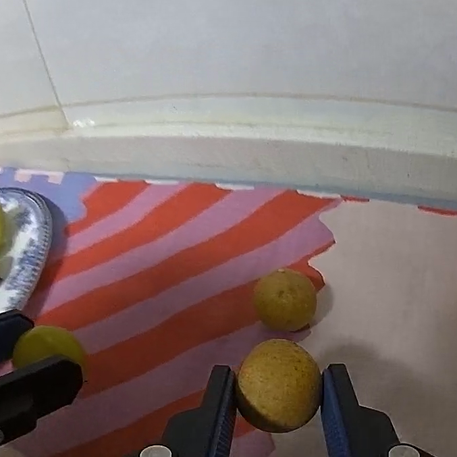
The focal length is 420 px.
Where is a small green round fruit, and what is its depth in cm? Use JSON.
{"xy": [277, 393], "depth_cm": 11.0}
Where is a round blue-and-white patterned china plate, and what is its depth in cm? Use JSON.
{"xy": [22, 256], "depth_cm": 23.1}
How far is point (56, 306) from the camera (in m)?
0.209
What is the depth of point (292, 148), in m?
0.224
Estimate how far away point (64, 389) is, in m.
0.118
